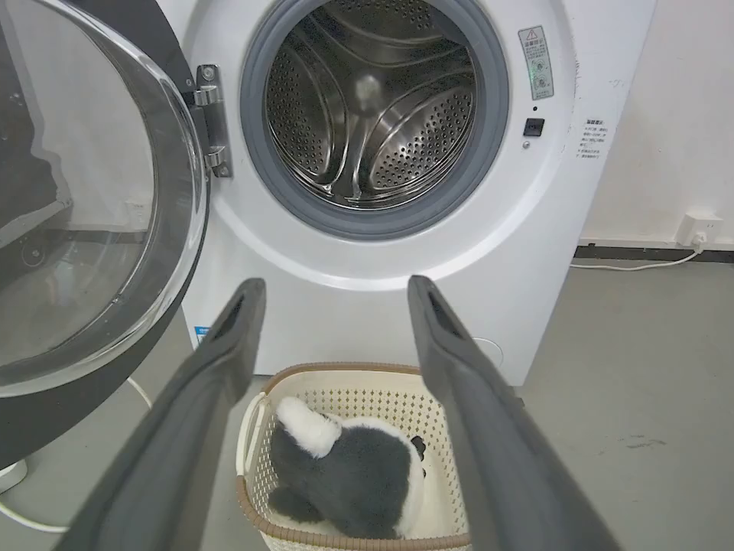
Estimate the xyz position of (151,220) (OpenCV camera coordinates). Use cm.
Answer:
(-22.3, -5.7, 36.9)

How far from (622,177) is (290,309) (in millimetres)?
988

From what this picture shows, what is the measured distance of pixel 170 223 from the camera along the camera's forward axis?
1.182 ft

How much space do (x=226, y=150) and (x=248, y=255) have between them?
154mm

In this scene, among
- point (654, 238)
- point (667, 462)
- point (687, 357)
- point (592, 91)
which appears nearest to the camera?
point (592, 91)

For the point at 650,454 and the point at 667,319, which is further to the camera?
the point at 667,319

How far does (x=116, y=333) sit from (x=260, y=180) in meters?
0.283

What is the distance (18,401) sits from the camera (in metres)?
0.296

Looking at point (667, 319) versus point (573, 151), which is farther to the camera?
point (667, 319)

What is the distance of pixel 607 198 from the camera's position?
1.066 metres

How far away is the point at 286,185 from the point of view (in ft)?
1.701

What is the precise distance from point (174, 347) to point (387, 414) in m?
0.481

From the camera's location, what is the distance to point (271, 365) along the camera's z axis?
67.5cm

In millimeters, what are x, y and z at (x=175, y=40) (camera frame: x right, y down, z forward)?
(-200, -246, 366)

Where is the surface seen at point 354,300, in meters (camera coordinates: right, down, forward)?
(-0.022, 0.040, 0.595)

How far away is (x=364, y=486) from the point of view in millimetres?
452

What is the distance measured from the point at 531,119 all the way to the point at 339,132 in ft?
1.438

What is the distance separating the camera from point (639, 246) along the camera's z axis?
114.0 centimetres

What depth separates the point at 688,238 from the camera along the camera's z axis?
3.618 feet

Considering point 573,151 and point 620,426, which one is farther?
point 620,426

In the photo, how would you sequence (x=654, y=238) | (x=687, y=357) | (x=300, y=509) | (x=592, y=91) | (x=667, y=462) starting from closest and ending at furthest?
1. (x=592, y=91)
2. (x=300, y=509)
3. (x=667, y=462)
4. (x=687, y=357)
5. (x=654, y=238)

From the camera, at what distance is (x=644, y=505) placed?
0.559 m

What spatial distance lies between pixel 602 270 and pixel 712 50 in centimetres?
59.4
